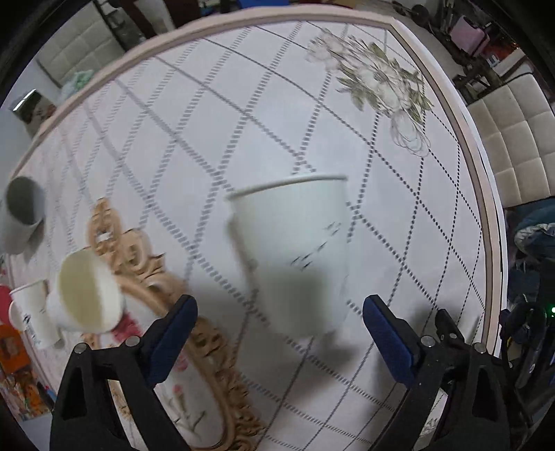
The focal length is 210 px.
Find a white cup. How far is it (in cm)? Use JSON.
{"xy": [291, 224], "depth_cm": 10.0}
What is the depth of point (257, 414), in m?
0.158
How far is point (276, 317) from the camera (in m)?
0.117
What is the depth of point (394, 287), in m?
0.164
